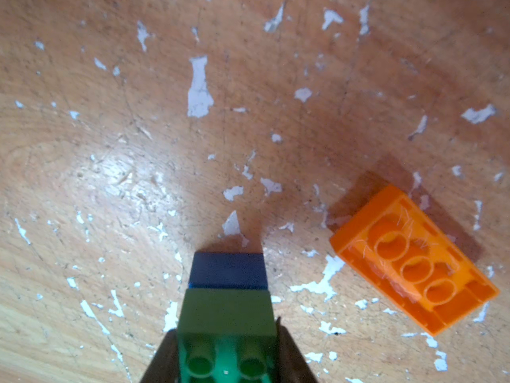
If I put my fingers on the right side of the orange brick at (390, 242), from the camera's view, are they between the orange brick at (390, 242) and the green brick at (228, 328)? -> no
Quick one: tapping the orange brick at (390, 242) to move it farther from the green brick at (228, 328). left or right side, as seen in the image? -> left
